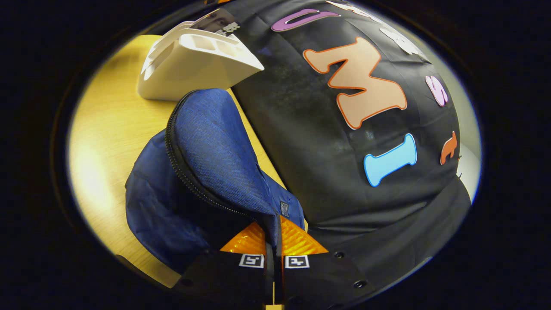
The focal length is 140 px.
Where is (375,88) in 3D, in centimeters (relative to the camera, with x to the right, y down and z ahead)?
(33.8, -27.3, 31.4)

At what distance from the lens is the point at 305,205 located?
585mm

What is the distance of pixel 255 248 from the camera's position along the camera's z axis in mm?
75

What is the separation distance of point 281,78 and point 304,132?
0.812ft

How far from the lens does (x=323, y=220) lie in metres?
0.587

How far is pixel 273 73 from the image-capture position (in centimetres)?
42.5

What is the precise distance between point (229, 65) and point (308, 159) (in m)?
0.432

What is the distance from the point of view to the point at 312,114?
17.45 inches

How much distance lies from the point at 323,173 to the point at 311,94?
337 millimetres

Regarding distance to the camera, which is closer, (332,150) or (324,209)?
(332,150)

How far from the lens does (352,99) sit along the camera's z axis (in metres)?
0.371

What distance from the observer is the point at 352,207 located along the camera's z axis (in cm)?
52.3

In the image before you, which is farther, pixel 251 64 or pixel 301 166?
pixel 301 166

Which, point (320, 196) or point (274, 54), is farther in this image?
point (320, 196)

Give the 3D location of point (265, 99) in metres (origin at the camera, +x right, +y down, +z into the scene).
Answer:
(-0.039, -0.254, 0.471)

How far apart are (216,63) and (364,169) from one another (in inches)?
23.07

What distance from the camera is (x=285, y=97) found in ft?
1.473
